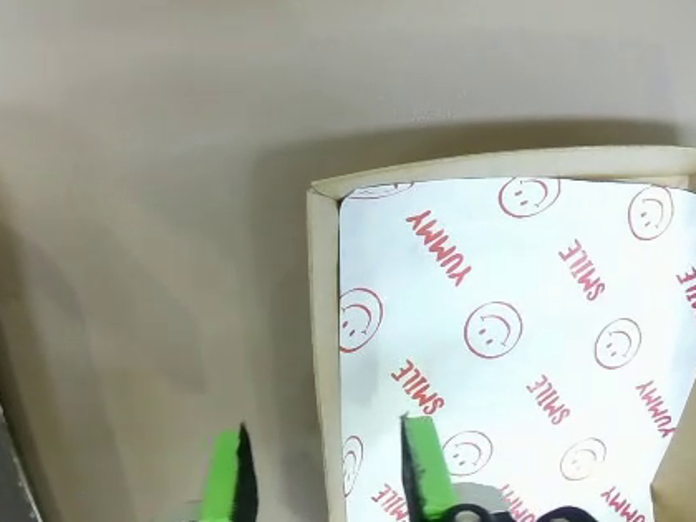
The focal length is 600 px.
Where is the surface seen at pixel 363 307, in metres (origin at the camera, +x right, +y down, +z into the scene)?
(0.004, 0.013, 0.164)

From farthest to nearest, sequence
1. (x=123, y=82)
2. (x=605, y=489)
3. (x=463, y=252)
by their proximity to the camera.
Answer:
(x=605, y=489), (x=463, y=252), (x=123, y=82)

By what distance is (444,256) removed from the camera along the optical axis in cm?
16.3

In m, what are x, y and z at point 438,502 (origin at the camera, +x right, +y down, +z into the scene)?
(0.018, 0.046, 0.108)

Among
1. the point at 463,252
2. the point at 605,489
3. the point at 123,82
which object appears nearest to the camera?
the point at 123,82

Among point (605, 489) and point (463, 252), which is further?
point (605, 489)

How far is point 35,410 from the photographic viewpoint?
16.4cm

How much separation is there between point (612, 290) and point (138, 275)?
0.457 ft

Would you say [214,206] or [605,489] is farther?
[605,489]

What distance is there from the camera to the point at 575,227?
0.164m

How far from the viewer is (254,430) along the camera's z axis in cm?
17.3

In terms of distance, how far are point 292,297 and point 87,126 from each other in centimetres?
7.2

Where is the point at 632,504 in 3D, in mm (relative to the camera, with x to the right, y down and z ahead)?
(109, 92, 198)

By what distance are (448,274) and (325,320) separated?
0.037m

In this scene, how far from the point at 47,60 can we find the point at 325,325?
0.103m

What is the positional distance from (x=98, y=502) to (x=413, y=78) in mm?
163

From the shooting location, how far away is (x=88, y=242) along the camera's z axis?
15.3 cm

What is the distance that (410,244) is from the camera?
0.526ft

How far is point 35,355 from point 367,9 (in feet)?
0.442

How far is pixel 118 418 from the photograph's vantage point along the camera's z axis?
16.7 centimetres

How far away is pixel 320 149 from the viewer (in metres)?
0.153

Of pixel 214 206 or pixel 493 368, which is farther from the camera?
pixel 493 368

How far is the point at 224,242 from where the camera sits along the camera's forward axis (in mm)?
157
